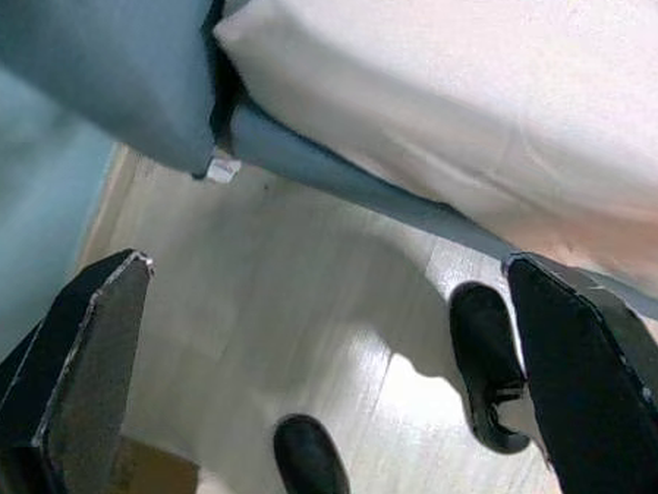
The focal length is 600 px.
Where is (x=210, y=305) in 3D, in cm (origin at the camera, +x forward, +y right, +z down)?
(70.1, -14.0, 6.9)

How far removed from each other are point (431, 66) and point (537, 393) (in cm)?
23.1

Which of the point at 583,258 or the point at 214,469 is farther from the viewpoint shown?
the point at 214,469

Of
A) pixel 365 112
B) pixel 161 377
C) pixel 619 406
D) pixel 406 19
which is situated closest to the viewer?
pixel 619 406

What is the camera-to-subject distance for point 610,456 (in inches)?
3.17

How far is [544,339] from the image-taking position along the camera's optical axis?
0.099 metres

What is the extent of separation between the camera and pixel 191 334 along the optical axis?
69.7cm

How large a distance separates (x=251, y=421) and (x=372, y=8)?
1.754ft

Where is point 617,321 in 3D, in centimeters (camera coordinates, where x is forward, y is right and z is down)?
(8.7, 4.0, 1.0)

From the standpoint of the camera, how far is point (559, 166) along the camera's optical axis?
32.9 cm

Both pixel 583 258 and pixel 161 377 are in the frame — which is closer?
pixel 583 258

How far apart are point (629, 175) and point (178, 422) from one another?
0.556 meters

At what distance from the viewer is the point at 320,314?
0.713 metres

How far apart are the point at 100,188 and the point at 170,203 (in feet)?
0.419

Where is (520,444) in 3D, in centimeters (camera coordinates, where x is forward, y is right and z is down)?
(71.7, 22.0, 22.7)

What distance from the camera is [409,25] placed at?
0.944 ft

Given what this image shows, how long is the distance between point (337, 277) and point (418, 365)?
14.0 centimetres

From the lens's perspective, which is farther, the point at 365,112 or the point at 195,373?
the point at 195,373

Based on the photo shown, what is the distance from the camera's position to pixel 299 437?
69.7cm

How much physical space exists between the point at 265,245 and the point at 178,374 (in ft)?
0.595

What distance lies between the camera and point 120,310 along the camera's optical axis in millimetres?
95

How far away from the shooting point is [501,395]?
27.36 inches

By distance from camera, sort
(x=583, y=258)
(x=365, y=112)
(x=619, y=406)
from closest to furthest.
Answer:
(x=619, y=406)
(x=365, y=112)
(x=583, y=258)
